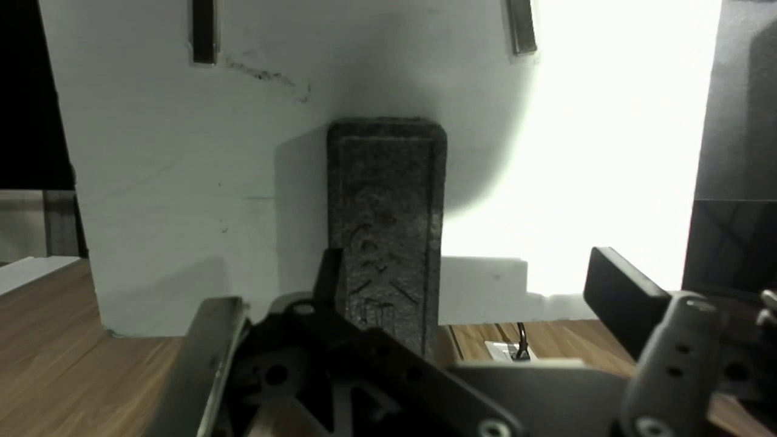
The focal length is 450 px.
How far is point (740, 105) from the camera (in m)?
0.260
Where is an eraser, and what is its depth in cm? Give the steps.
Location: (387, 182)
Opposite edges: (328, 238), (441, 238)
Size in the image = 441 - 328 = 113 px
Physical size ≈ 4.8 cm
Depth = focal length × physical size / size in the image = 450 × 4.8 / 113 = 19.1 cm
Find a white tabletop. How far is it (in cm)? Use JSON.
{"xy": [176, 145], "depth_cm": 20.9}
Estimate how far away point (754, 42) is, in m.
0.252
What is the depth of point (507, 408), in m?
0.080
